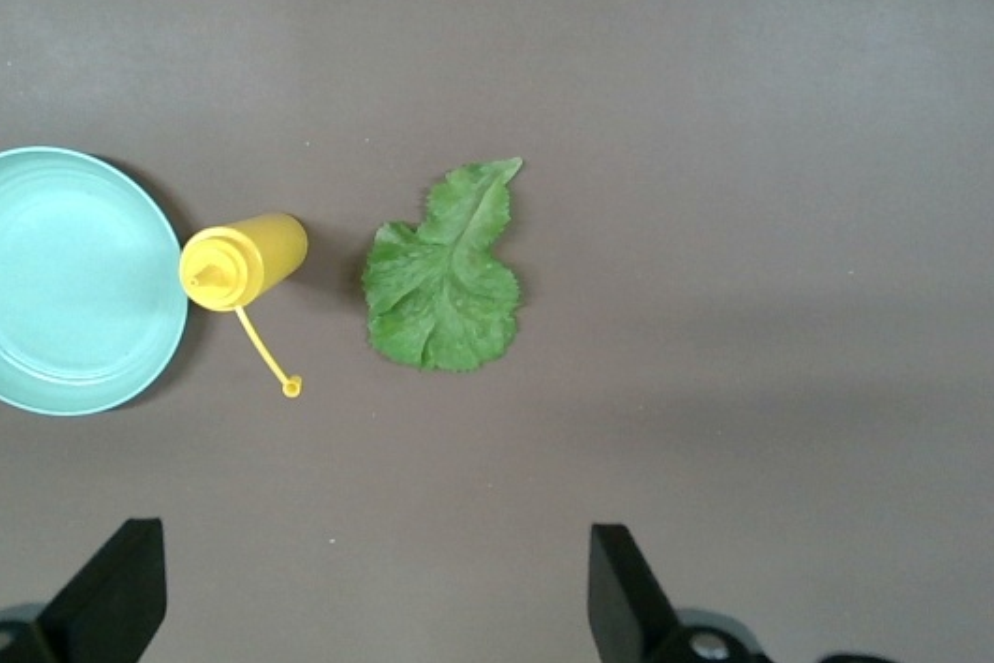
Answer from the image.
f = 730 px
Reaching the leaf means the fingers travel 0.02 m right, 0.02 m up and 0.37 m forward.
